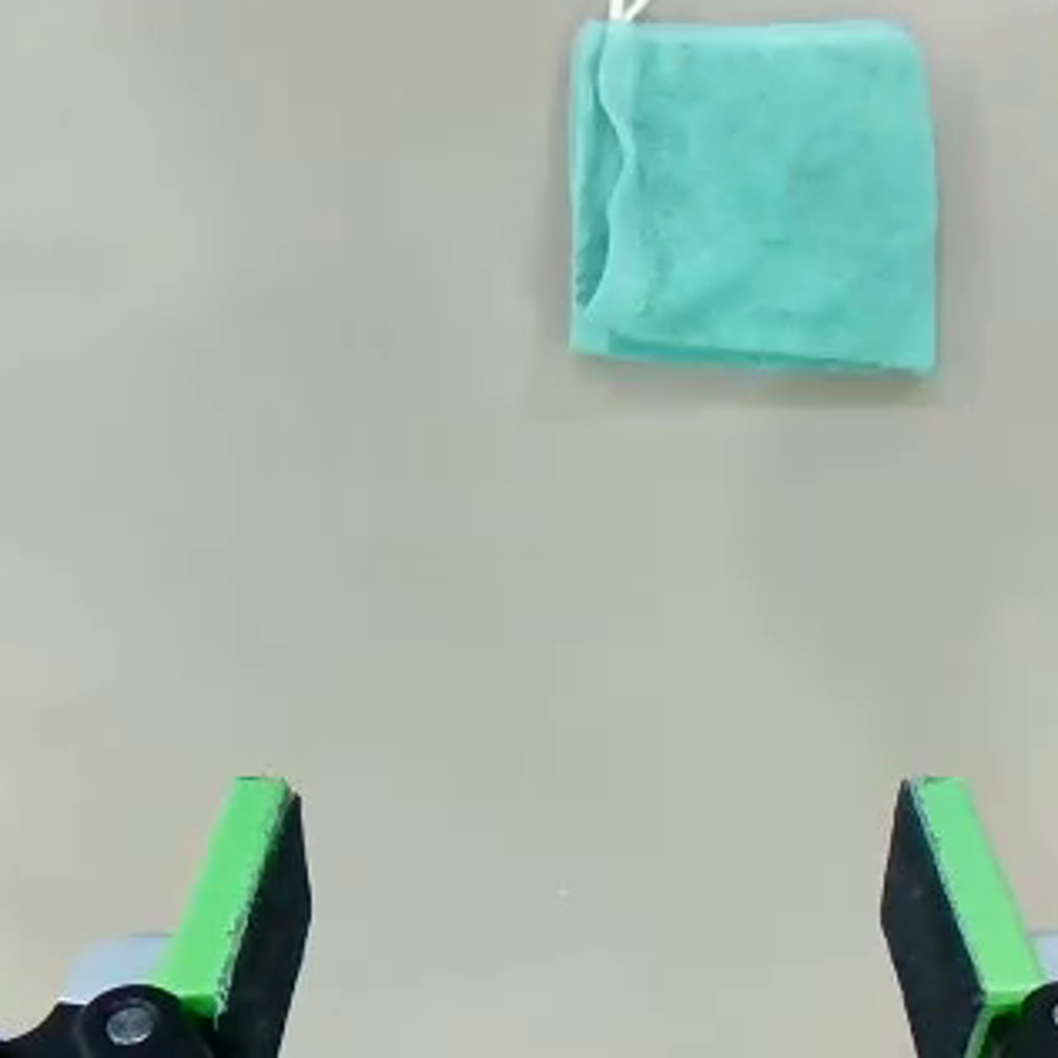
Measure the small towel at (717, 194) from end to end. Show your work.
Real span ≈ 17.4 cm
Endpoints: (573, 193), (935, 198)
Apparent span = sqrt((935 - 573)^2 + (198 - 193)^2) = 362 px
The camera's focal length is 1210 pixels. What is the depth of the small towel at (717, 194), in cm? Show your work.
Depth = focal length * real span / apparent span = 1210 * 17.4 / 362 = 58.2 cm
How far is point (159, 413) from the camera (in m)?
0.592
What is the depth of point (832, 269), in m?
0.552
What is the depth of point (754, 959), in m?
0.563
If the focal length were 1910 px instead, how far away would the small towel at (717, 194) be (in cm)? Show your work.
Depth = focal length * real span / apparent span = 1910 * 17.4 / 362 = 91.8 cm
